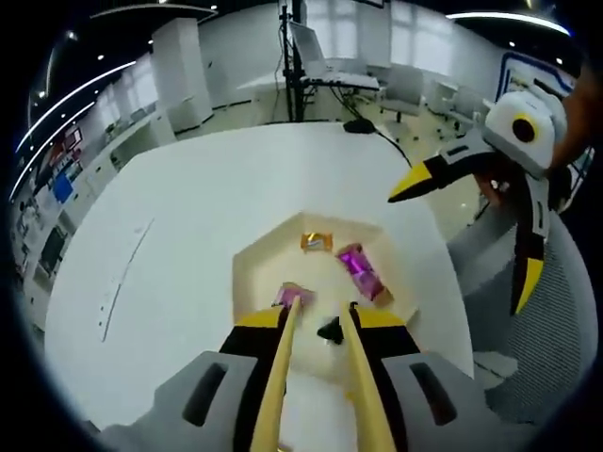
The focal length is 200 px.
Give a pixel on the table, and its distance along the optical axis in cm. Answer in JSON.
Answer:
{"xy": [415, 231], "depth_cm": 28.9}

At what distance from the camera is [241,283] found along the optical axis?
8.79 inches

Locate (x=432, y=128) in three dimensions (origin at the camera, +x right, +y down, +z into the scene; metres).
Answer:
(1.854, -1.513, 2.516)

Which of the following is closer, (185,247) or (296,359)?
(296,359)

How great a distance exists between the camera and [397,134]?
2245mm

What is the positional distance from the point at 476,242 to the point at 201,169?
2.023 feet

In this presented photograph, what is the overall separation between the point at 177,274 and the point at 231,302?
13.6 cm

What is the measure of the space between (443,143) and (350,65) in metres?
2.46

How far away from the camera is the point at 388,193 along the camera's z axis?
0.35m

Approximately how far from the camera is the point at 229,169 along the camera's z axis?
17.15 inches

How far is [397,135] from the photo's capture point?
2.23m

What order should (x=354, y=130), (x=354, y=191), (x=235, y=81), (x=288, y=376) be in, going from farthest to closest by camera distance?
(x=235, y=81), (x=354, y=130), (x=354, y=191), (x=288, y=376)

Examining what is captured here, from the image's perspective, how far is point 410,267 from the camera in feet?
0.81

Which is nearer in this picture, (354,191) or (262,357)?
(262,357)

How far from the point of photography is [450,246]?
266 mm

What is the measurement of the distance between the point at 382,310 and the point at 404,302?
0.03 metres

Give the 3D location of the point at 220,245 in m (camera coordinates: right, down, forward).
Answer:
(-0.150, 0.034, 0.287)

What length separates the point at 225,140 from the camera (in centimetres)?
56.3
